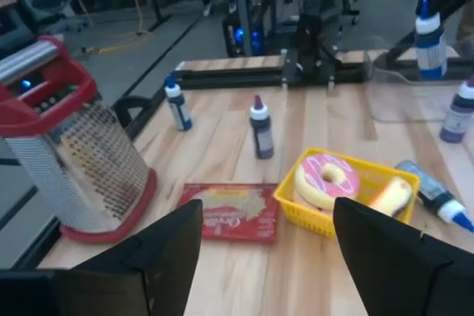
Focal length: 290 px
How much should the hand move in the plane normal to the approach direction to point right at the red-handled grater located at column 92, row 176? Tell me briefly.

The gripper should go 20.6 cm left and 8.7 cm down.

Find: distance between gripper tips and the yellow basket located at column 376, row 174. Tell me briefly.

About 31.8 cm from the yellow basket.

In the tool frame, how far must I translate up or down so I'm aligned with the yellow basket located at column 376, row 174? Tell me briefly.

You'd move 9.2 cm down.

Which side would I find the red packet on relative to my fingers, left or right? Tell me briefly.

For the red packet, it's left.

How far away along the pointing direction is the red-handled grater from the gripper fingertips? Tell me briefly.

That'd be 23.4 cm.

